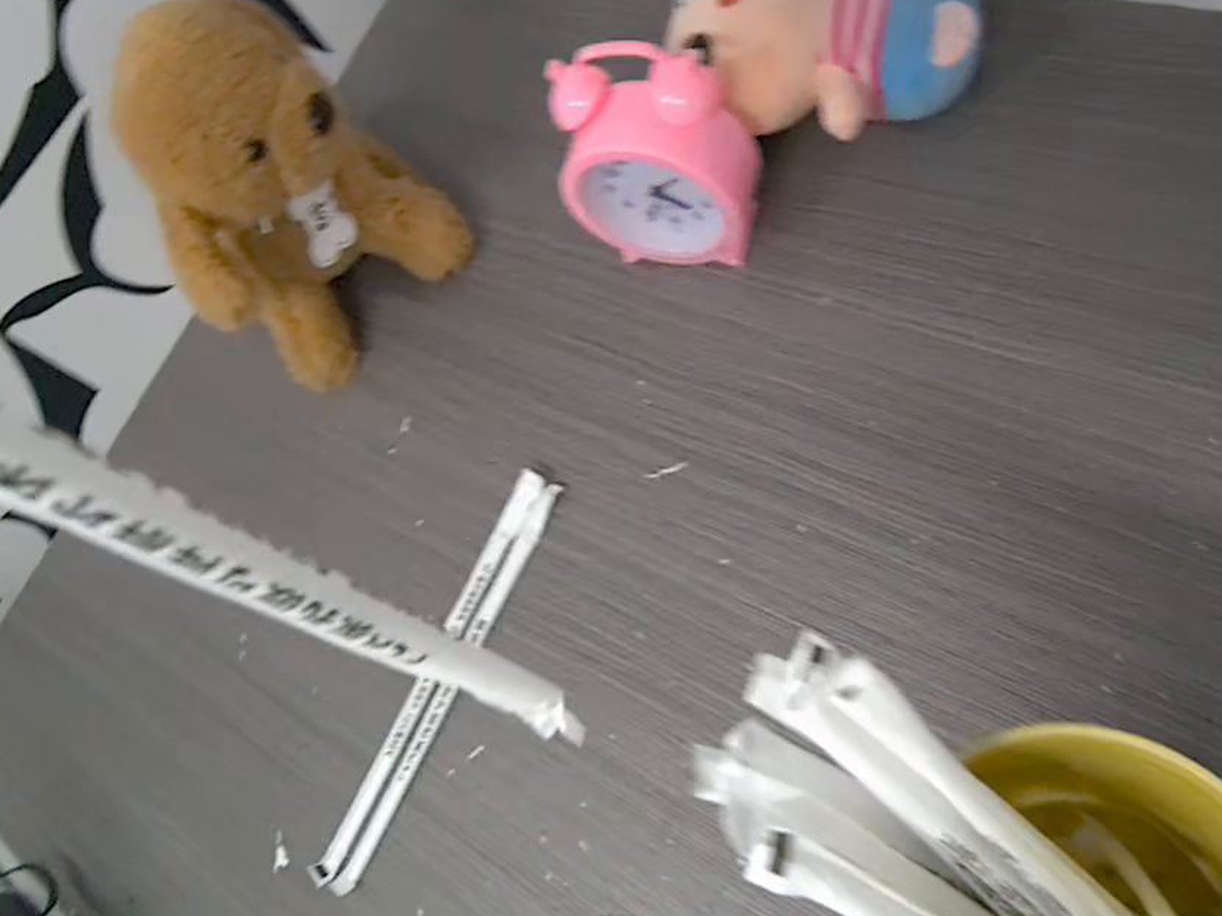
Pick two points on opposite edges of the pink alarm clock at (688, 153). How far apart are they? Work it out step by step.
True size ≈ 10.0 cm
Edge pixels: (569, 153), (760, 153)
Size in pixels = 760 - 569 = 191 px
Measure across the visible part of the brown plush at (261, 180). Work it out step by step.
True size ≈ 12.0 cm
Edge pixels: (172, 263), (340, 107)
Size in pixels = √((340 - 172)² + (263 - 107)²) = 229 px
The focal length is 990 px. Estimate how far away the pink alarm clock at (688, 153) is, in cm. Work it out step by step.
Distance from the camera = focal length × true size / size in pixels = 990 × 10.0 / 191 = 51.8 cm
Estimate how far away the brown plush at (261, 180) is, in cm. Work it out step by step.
Distance from the camera = focal length × true size / size in pixels = 990 × 12.0 / 229 = 51.9 cm
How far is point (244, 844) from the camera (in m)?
0.56
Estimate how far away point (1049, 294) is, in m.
0.50
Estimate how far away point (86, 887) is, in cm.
59.6
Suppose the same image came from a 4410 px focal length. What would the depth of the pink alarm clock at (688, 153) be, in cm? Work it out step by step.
Distance from the camera = focal length × true size / size in pixels = 4410 × 10.0 / 191 = 230.9 cm
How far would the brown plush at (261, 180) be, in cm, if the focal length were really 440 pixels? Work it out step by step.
Distance from the camera = focal length × true size / size in pixels = 440 × 12.0 / 229 = 23.1 cm
